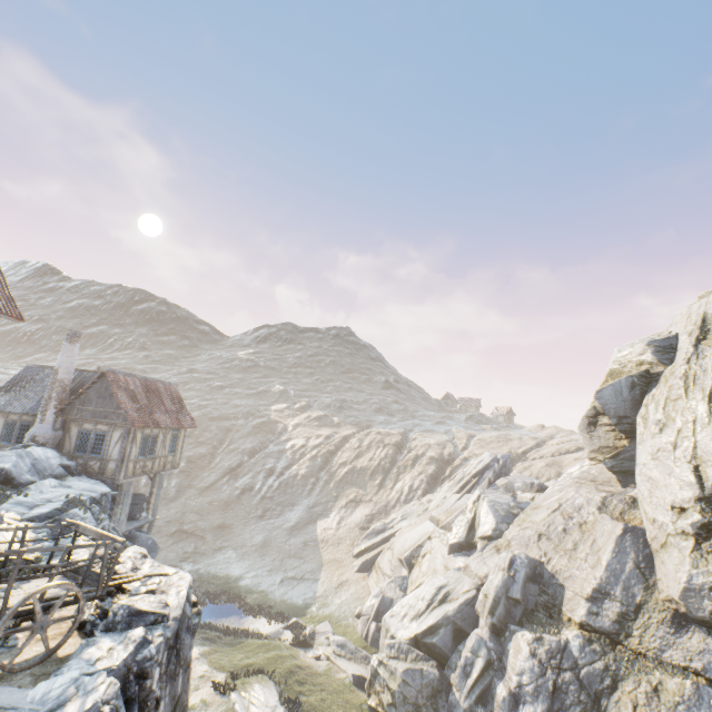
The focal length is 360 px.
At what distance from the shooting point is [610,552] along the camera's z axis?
16828mm

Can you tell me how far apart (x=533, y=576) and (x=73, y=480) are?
24.1 metres

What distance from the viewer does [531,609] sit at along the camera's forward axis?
18.0 m

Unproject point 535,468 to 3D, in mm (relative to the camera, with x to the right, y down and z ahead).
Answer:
(21086, 13252, 41781)

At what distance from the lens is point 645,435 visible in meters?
18.1

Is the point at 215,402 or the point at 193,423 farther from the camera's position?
the point at 215,402

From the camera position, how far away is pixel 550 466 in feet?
136

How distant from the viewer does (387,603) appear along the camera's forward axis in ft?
80.8

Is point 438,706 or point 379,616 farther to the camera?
point 379,616

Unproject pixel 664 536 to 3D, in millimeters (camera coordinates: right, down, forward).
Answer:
(12933, 7574, 14914)

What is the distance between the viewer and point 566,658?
49.0ft

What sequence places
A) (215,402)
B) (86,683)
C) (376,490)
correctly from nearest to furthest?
(86,683) < (376,490) < (215,402)

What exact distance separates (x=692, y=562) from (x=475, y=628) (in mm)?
11116

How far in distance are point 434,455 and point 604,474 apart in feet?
95.7

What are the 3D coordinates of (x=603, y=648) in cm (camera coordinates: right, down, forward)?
(1019, 1202, 1466)

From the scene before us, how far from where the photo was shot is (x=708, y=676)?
12.3 meters

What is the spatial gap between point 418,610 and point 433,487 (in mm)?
24584

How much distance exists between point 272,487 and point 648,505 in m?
38.6

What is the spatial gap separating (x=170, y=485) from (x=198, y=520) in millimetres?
7757

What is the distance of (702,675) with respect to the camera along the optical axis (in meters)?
12.4

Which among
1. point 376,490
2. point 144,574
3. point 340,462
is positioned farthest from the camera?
point 340,462

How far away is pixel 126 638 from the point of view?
6.12 m

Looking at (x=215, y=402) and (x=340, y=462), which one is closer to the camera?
(x=340, y=462)
